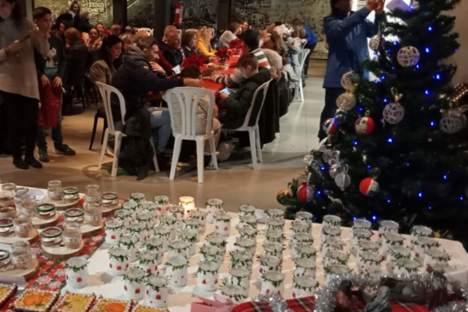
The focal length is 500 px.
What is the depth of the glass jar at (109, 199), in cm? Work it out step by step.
Edges: (100, 199), (119, 199)
Physical size: about 8.3 cm
Size in pixels = 119 - 100 = 19 px
Depth = focal length * physical size / size in pixels = 500 * 8.3 / 19 = 218.4 cm
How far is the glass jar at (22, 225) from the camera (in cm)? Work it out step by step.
Edges: (23, 213), (23, 238)
Physical size: about 9.3 cm
Size in pixels = 238 - 213 = 25 px
Depth = focal length * physical size / size in pixels = 500 * 9.3 / 25 = 186.0 cm
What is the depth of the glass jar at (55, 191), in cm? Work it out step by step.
Edges: (55, 179), (55, 200)
Physical size: about 9.5 cm
Size in pixels = 200 - 179 = 21 px
Depth = focal length * physical size / size in pixels = 500 * 9.5 / 21 = 226.2 cm
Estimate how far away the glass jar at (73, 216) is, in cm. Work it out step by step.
Edges: (64, 214), (83, 214)
Physical size: about 8.0 cm
Size in pixels = 83 - 64 = 19 px
Depth = focal length * physical size / size in pixels = 500 * 8.0 / 19 = 210.5 cm
